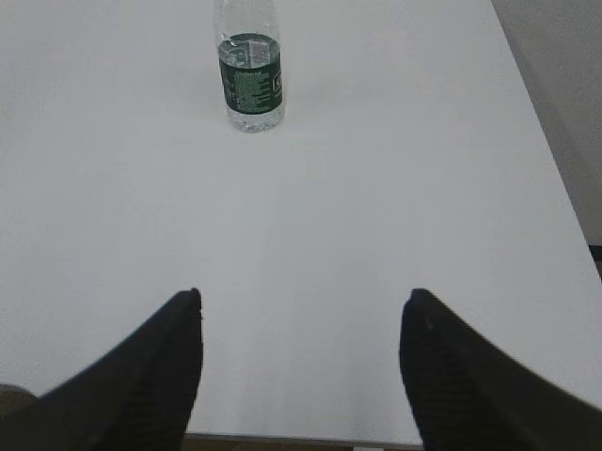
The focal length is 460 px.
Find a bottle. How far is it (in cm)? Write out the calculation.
Pixel: (247, 37)
Edge pixels: (220, 67), (280, 61)
Span in pixels = √((280 - 220)² + (67 - 61)²) = 60 px
Actual span ≈ 5.6 cm
Depth = focal length · actual span / span in pixels = 460 · 5.6 / 60 = 42.9 cm
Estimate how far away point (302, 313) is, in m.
0.36
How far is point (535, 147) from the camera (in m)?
0.47
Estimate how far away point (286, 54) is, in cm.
57.1
